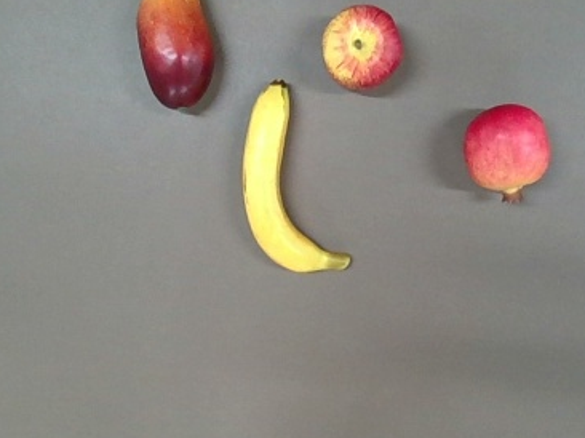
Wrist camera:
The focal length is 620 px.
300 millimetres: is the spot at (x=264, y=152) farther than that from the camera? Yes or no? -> yes
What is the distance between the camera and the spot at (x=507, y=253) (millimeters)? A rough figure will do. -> 613 millimetres
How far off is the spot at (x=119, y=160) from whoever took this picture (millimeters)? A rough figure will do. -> 642 millimetres
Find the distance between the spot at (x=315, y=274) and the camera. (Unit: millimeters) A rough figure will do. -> 634 millimetres
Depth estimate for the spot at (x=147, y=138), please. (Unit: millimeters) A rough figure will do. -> 637 millimetres
